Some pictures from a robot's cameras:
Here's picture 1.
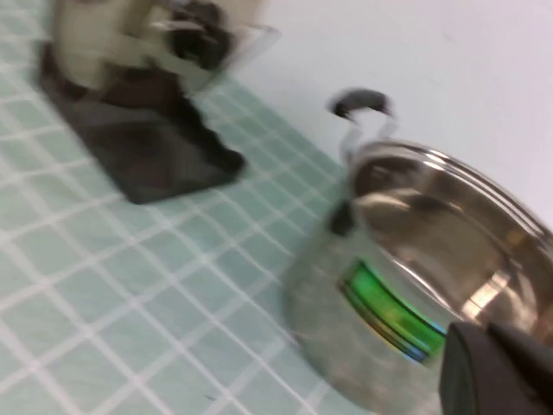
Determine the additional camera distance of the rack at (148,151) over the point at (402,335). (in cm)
14.9 cm
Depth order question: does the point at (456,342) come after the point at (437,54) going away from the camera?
nope
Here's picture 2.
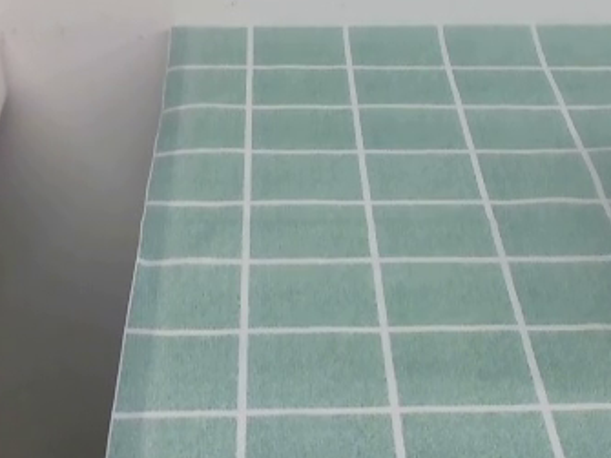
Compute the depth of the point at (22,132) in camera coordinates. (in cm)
59.5 cm
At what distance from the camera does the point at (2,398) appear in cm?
69.6 cm
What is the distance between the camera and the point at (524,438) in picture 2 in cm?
34.1 cm
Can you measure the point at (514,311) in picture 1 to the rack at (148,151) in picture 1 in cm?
36.1 cm
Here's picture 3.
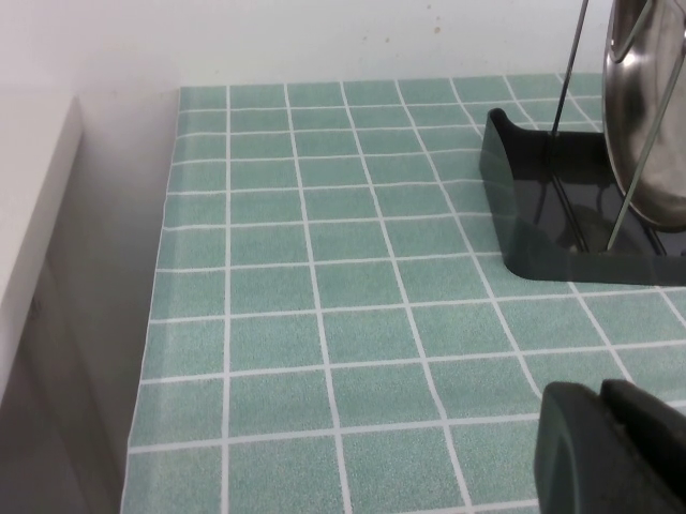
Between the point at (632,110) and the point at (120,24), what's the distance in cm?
37.6 cm
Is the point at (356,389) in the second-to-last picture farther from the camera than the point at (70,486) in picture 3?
nope
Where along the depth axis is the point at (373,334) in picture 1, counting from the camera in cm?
36.3 cm
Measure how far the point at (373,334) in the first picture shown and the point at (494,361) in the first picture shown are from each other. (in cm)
27.5 cm
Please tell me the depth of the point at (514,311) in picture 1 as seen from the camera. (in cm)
45.9 cm
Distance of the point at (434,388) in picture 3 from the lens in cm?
31.6 cm
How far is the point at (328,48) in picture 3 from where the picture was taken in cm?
54.1 cm
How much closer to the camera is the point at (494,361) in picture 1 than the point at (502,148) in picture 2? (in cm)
38.7 cm
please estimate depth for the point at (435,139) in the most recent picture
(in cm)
49.7 cm
